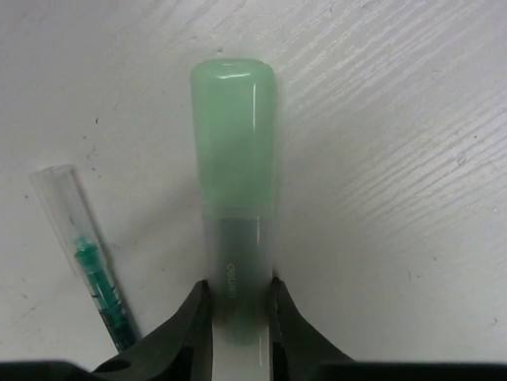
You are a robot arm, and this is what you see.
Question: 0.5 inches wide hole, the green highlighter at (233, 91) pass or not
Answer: No

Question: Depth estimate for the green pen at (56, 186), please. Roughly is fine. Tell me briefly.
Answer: I'd estimate 5 inches.

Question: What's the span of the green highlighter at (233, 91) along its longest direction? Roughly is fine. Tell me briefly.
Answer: I'd guess 4 inches.

